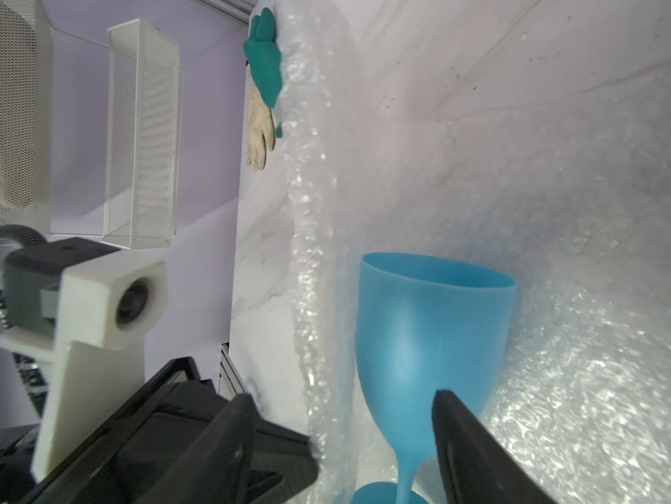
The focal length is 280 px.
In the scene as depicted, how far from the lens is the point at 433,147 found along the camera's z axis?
21.2 cm

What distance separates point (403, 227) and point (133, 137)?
21.47 inches

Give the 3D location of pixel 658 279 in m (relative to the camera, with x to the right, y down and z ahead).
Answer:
(0.138, 0.011, 0.119)

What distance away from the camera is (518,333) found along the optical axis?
163 millimetres

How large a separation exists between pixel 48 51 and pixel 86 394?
553mm

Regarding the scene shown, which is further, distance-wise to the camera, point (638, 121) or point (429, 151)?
point (429, 151)

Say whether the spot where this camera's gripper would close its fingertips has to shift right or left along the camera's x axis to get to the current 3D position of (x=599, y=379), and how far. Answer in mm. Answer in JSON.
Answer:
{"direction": "right", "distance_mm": 124}

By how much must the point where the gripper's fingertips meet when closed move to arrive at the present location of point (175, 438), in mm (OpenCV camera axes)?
(-78, 34, 41)

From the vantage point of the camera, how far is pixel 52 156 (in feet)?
1.59

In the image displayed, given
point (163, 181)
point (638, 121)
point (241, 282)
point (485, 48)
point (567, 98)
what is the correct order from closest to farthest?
point (638, 121) → point (567, 98) → point (485, 48) → point (163, 181) → point (241, 282)

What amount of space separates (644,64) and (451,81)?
0.10 metres

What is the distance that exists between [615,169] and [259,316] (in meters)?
0.48

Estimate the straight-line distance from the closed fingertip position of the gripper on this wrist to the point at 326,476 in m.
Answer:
0.08

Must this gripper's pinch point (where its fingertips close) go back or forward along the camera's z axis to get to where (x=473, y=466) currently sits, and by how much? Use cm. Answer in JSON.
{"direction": "back", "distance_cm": 2.7}

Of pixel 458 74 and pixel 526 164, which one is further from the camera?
pixel 458 74

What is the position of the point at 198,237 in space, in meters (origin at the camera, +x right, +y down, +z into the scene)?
(-0.311, -0.031, 0.646)

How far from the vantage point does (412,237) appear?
0.746 ft

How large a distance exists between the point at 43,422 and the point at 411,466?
0.527 ft

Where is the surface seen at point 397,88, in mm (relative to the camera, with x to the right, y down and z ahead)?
(54, -132, 242)

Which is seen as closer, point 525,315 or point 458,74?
point 525,315

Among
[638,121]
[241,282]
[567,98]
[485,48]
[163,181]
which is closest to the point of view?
[638,121]

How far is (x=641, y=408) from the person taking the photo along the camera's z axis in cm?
12.3

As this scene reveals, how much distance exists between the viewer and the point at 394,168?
9.68 inches

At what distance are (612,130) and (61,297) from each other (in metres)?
0.25

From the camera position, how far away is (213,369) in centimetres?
71.0

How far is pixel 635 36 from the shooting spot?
124mm

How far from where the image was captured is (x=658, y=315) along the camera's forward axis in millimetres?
119
